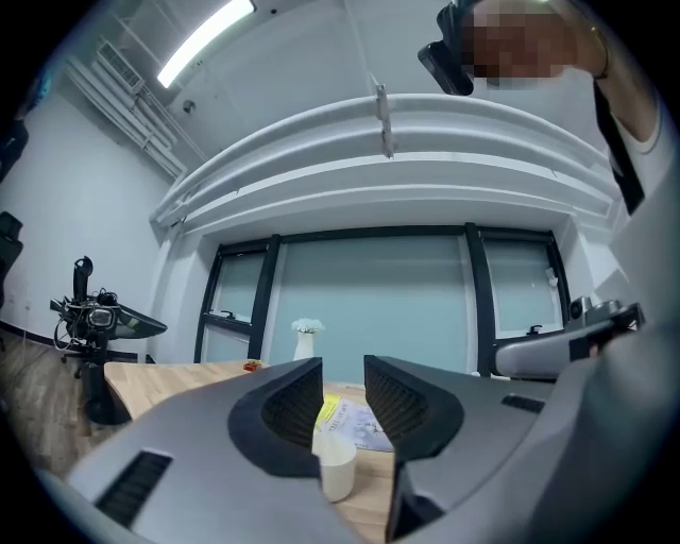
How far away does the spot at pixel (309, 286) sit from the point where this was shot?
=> 1.258 m.
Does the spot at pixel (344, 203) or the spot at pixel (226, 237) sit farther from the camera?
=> The spot at pixel (226, 237).
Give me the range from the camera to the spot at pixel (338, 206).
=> 1.029 m.
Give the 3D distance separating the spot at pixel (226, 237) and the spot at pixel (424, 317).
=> 2.024 m.
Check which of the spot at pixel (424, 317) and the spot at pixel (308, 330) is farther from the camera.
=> The spot at pixel (424, 317).
